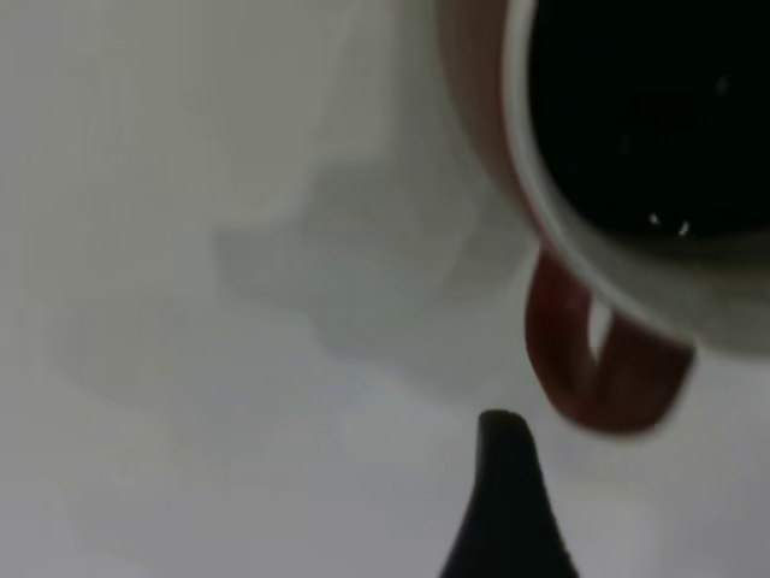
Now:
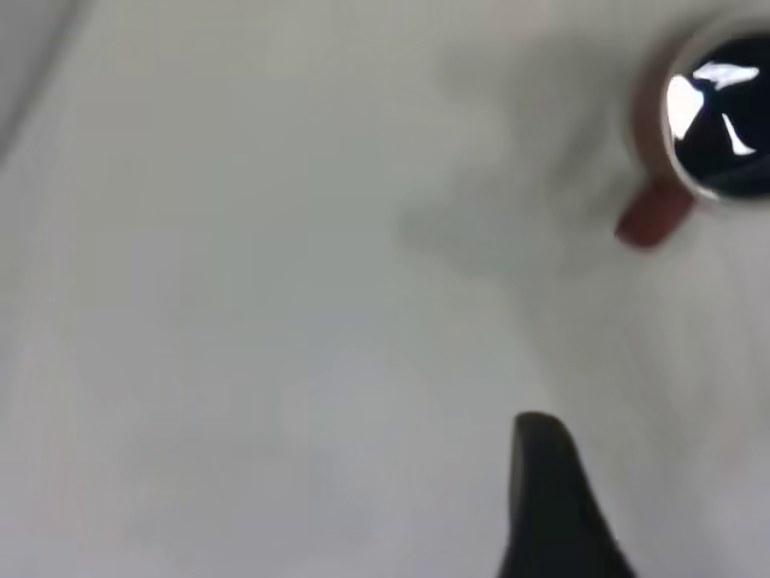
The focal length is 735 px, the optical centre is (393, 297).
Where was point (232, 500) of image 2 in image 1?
[206, 551]
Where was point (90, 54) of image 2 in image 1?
out of view
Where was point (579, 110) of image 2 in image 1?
out of view
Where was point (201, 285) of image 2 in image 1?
out of view
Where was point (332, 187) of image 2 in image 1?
out of view
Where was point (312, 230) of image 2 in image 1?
out of view
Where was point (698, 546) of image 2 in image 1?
out of view
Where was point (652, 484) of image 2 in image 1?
out of view
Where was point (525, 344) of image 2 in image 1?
out of view
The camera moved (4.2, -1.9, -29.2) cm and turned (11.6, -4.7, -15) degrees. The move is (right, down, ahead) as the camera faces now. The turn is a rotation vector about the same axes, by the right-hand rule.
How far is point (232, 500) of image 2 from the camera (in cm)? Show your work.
Match in image 1: (206, 551)
Lens distortion: small
Corrected for the turn = (206, 551) rotated by (-11.6, 4.7, 15) degrees = (172, 667)
Shift in y = 667 - 500 = 167 px
Pixels from centre = 667 - 297 = 370 px
Depth = (focal length × move down - pixels from centre × move ahead) / shift = (735 × (-1.9) - 370 × (-29.2)) / 167 = (-1396.5 - (-10804)) / 167 = 9407.5 / 167 = 56.3 cm
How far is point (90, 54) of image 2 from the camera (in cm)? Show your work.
Match in image 1: out of view, so can't triangulate
Depth by eye ≈ 49.9 cm
